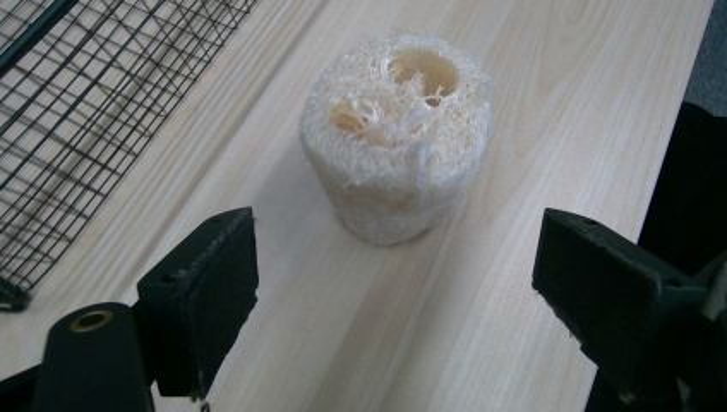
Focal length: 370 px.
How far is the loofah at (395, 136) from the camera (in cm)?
11.2
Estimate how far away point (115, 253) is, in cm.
18.3
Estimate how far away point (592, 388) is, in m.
0.16
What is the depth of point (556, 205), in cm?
18.6
